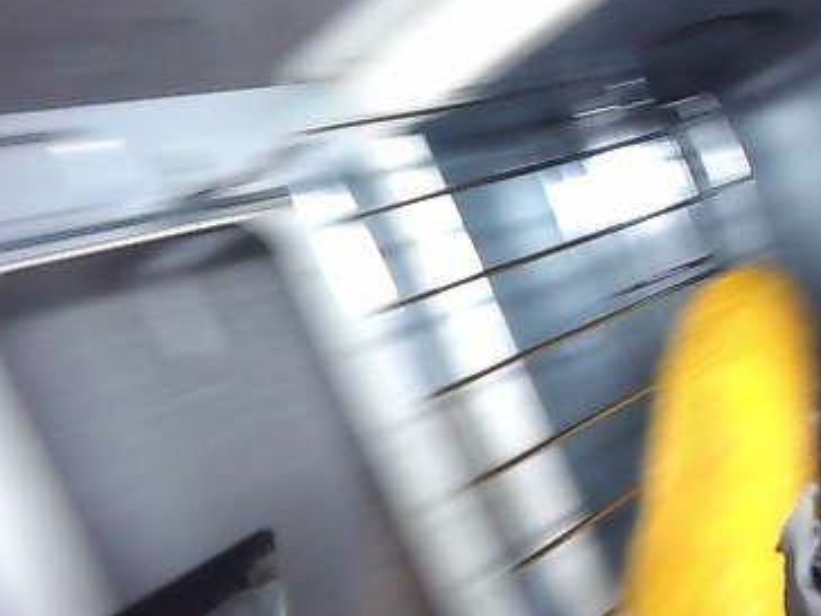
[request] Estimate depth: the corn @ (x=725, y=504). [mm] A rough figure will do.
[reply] 258 mm
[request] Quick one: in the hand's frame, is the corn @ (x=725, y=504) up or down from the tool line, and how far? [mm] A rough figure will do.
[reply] 54 mm down
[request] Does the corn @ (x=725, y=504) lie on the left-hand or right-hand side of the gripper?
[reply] right
